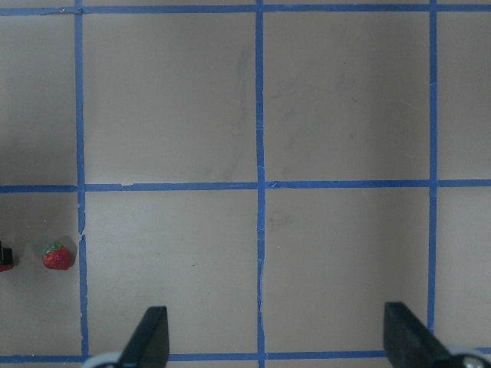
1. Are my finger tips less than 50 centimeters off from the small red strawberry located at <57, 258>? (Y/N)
Y.
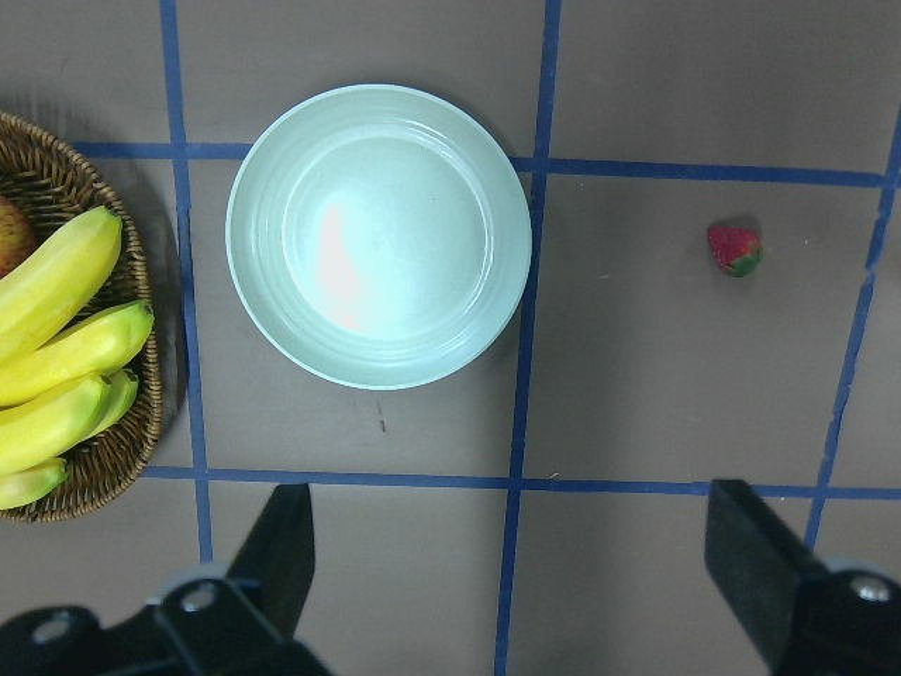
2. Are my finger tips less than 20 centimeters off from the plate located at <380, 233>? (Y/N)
N.
